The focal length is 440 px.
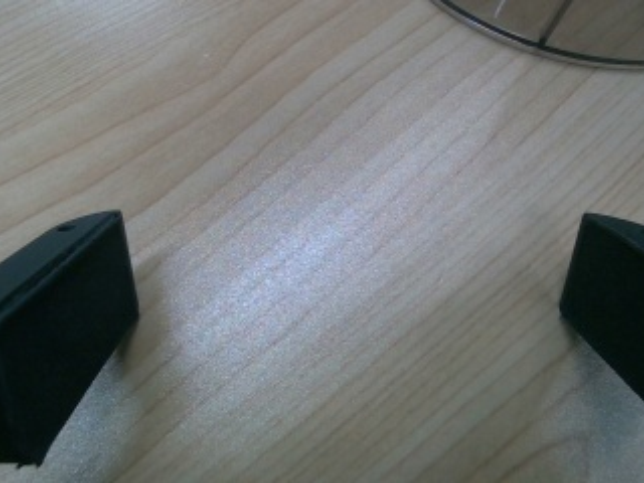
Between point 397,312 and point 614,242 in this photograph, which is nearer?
point 614,242

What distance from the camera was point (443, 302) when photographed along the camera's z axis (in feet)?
0.33

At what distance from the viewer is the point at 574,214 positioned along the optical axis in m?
0.11

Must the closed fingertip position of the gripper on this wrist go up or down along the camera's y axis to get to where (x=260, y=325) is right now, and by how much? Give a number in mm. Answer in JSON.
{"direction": "down", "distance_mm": 23}

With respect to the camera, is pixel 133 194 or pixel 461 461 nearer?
pixel 461 461

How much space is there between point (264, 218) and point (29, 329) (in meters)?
0.06

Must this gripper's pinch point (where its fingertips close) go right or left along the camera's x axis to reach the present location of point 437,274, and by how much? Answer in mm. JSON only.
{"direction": "right", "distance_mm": 22}

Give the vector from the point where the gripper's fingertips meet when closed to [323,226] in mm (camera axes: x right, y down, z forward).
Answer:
(-5, 1, 0)

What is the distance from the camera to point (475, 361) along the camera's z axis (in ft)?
0.32

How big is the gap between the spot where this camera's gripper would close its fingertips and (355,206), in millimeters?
6

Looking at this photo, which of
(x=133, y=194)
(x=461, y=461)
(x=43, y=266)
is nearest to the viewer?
(x=43, y=266)

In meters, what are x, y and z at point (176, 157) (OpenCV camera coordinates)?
(-0.038, -0.022, 0.114)

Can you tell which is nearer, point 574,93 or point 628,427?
point 628,427

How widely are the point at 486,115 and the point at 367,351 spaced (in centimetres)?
7.3

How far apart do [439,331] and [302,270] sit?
0.113ft

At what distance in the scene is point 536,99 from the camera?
0.402 ft

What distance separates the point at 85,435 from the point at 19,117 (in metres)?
0.09

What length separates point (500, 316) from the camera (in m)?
0.10

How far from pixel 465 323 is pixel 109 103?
10.9 cm

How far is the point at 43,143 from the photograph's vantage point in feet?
0.38

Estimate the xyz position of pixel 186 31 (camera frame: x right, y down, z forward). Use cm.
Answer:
(-4.0, -6.3, 13.0)

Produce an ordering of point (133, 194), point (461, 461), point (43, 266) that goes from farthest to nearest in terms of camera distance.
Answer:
point (133, 194) → point (461, 461) → point (43, 266)

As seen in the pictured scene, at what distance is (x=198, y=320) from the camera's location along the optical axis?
0.326 feet

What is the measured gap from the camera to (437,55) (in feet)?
0.42

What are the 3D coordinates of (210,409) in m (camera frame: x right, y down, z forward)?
(-0.024, 0.036, 0.093)

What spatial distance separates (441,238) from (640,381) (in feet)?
0.16

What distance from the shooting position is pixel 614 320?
7.5 centimetres
